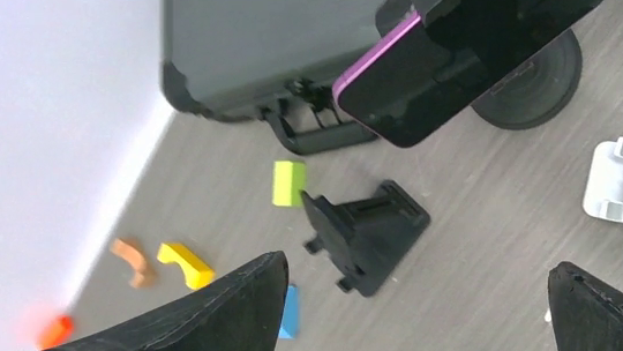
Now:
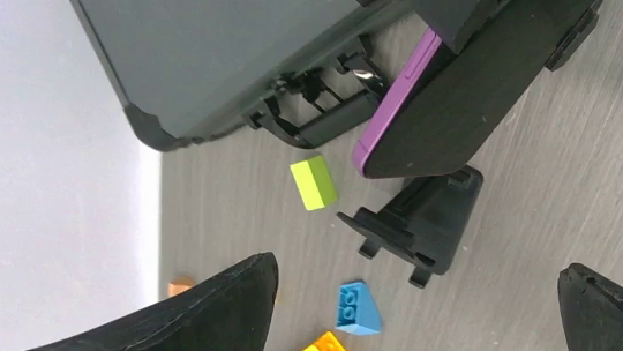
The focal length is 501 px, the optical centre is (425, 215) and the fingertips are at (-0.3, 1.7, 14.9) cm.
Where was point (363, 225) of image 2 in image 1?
[320, 208]
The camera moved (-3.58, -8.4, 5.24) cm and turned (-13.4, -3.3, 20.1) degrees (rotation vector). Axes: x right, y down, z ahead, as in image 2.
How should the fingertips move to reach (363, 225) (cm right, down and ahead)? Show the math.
In image 1: (320, 208)
Lens distortion: small
Corrected for the turn = (320, 208) rotated by (13.4, 3.3, -20.1) degrees = (331, 124)
Disparity in y = 124 − 225 = -101 px
Pixels from centre = 124 − 215 = -91 px
Depth = (focal length × move down − pixels from centre × move ahead) ÷ disparity = (501 × (-8.4) − (-91) × 5.24) ÷ (-101) = (-4208.4 − (-476.84)) ÷ (-101) = -3731.56 ÷ (-101) = 36.9 cm
Right of the camera = (x − centre x) × depth ÷ focal length = (363 − 425) × 36.9 ÷ 501 = -4.6 cm
Down from the camera = (y − centre y) × depth ÷ focal length = (225 − 215) × 36.9 ÷ 501 = 0.7 cm
Offset = (right, down, depth) − fingertips = (-4.6, 0.7, 36.9) − (-0.3, 1.7, 14.9) = (-4.3, -1.0, 22.0) cm
If I closed now, would that point be between the fingertips? no
